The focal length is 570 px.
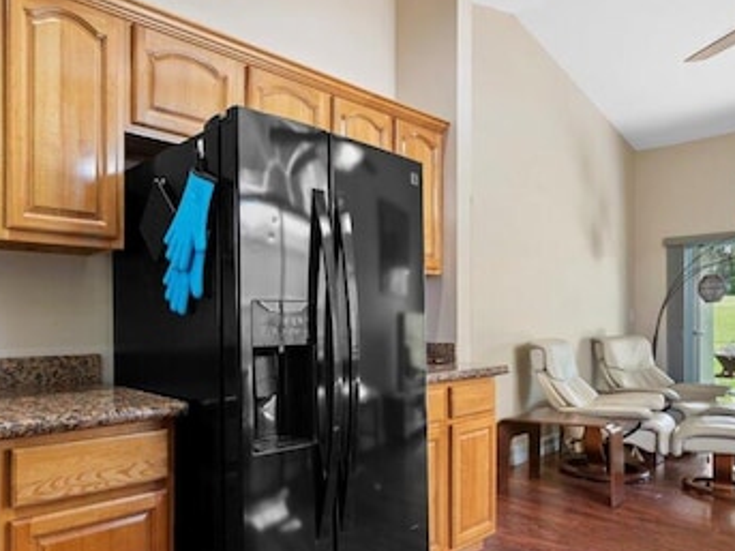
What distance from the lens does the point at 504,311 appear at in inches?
188

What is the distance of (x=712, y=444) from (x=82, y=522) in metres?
4.01

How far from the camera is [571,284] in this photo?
5.66 metres

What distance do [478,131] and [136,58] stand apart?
3.12 m

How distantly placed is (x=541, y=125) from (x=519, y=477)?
2929 mm

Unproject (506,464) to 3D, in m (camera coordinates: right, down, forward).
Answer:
(0.97, 1.37, 4.23)

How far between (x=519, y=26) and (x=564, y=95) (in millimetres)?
896

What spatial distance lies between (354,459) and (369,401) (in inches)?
7.8

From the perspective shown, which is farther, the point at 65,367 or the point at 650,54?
the point at 650,54

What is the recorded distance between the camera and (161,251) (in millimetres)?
1789

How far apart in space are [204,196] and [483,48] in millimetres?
3646

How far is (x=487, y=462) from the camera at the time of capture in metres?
2.91

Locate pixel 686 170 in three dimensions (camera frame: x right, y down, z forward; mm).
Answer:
(3200, -1039, 6590)

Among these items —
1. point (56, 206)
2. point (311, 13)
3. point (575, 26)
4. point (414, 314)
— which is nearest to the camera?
point (56, 206)

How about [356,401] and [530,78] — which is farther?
[530,78]

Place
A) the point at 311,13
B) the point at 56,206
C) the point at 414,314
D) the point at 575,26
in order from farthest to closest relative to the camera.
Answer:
the point at 575,26 > the point at 311,13 > the point at 414,314 > the point at 56,206

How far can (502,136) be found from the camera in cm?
486

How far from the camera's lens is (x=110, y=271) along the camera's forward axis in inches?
85.6

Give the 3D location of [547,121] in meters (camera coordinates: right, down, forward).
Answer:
(1.49, -1.30, 5.38)

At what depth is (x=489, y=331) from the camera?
15.0ft

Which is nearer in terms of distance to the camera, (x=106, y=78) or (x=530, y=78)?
(x=106, y=78)

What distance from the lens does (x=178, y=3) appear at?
2.58 m

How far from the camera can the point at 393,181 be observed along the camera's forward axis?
6.86ft
